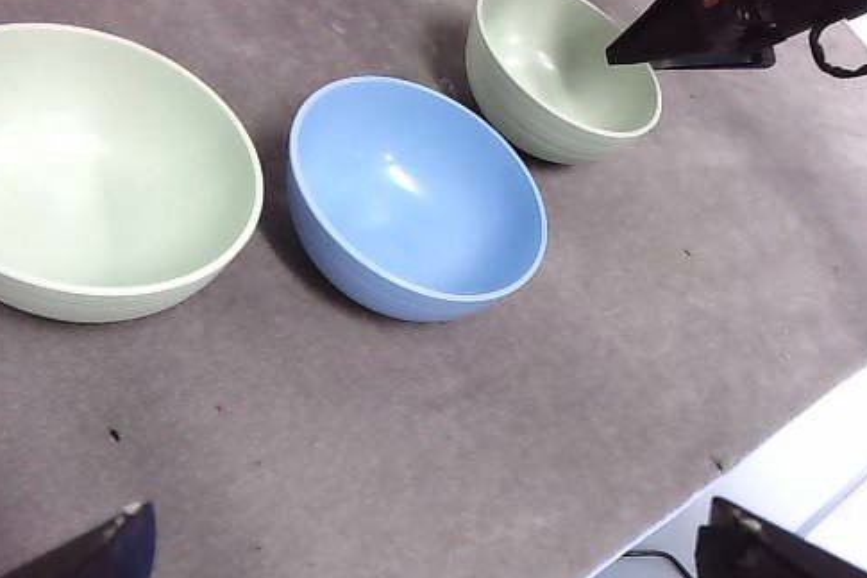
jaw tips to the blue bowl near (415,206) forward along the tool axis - 34 centimetres
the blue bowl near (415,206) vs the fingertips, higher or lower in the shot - higher
